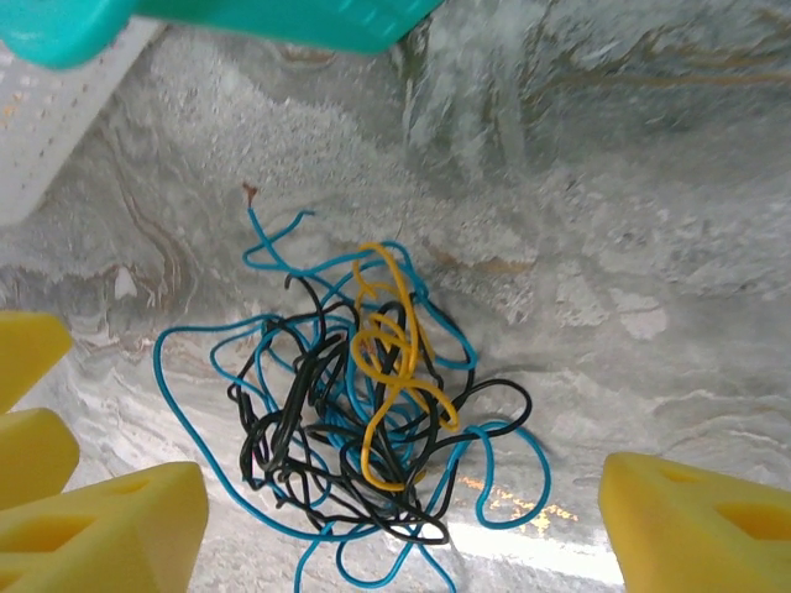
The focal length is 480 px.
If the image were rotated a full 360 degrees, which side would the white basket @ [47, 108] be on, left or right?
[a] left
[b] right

a

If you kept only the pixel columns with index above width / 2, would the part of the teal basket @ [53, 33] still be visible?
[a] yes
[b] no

b

